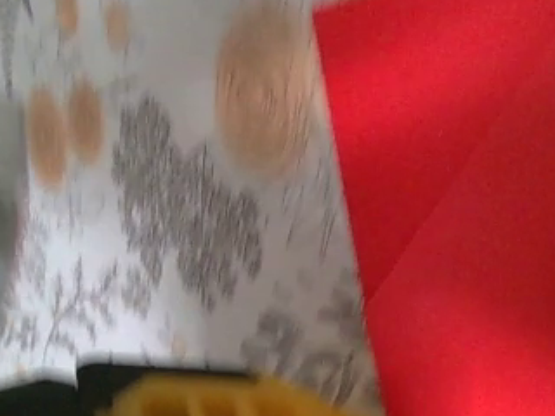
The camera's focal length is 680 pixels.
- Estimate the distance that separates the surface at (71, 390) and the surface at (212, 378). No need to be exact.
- 1 inch
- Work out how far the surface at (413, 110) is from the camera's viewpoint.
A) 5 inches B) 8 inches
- A
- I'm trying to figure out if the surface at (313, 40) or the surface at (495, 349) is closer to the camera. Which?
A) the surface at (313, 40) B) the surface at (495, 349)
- B
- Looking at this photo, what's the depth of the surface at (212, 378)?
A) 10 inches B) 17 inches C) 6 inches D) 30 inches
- C
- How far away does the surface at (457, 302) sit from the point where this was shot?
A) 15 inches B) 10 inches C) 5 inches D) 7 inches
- C
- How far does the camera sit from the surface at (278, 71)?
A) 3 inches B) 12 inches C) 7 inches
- C
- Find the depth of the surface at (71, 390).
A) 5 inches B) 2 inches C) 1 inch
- A
